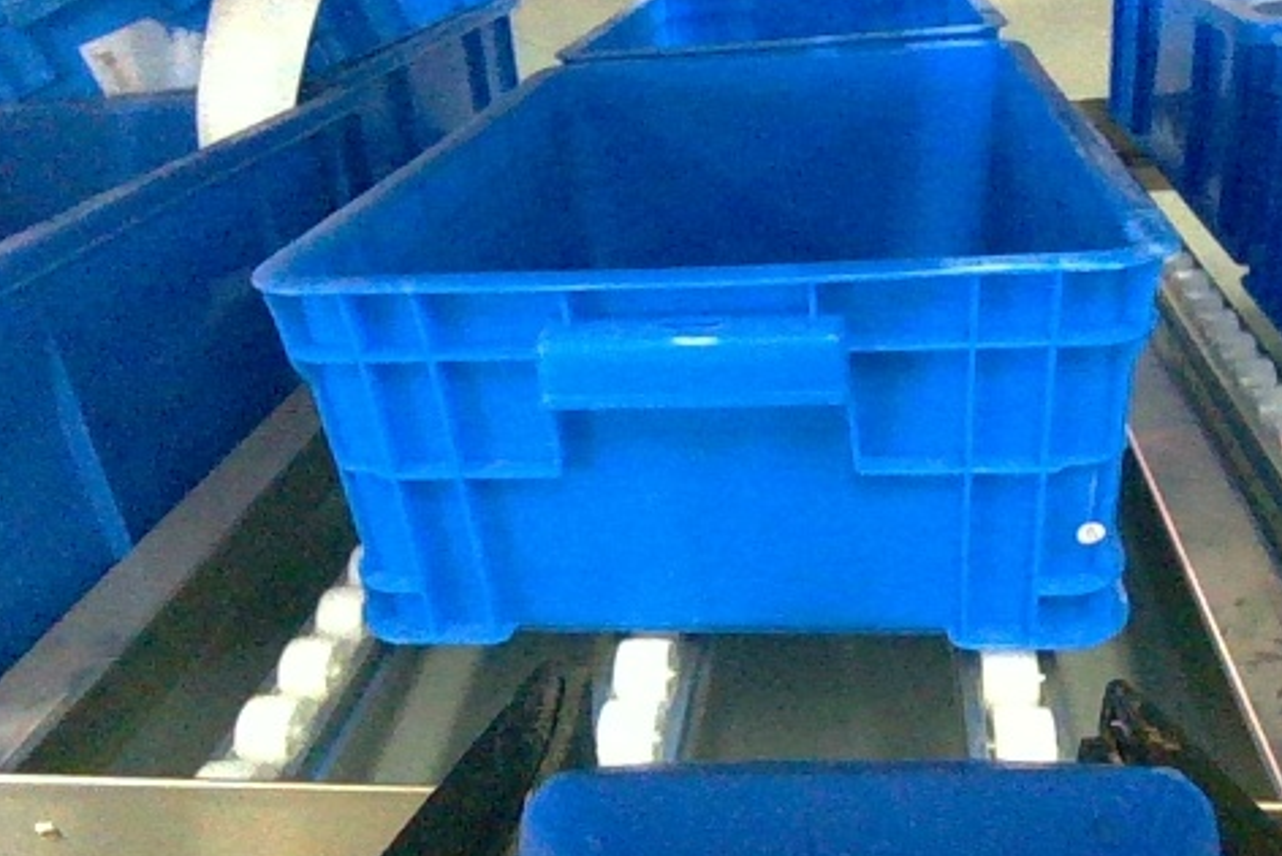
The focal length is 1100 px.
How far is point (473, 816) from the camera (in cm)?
7.7
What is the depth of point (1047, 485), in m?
0.389
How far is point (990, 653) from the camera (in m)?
0.435
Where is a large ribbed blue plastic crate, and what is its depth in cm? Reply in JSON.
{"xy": [759, 338], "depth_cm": 35.8}
